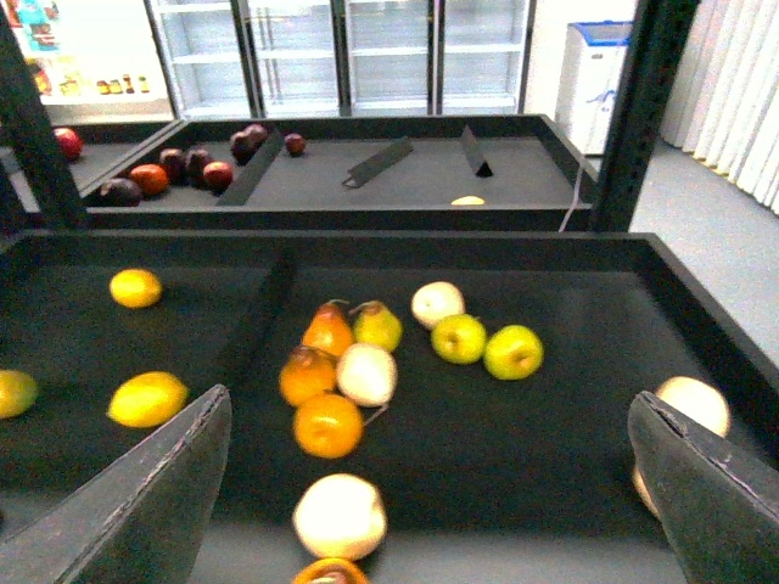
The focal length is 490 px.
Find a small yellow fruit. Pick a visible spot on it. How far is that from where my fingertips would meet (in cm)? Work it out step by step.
Where the fingertips would meet: pixel (428, 406), depth ≈ 10.0 cm
Small yellow fruit: pixel (17, 386), depth ≈ 64.2 cm
Ahead = object depth − fingertip depth = 64.2 − 10.0 = 54.2 cm
Right of the fingertips ≈ -50.6 cm
Down from the fingertips ≈ 9.6 cm
Total distance = √(ahead² + right² + down²) = √(54.2² + (-50.6)² + 9.6²) = 74.8 cm
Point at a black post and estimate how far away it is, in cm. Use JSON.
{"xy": [663, 21], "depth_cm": 71.1}
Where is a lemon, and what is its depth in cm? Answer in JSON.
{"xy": [147, 400], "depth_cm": 58.0}
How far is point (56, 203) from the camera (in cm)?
99.1
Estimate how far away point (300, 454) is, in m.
0.571
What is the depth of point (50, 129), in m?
0.946
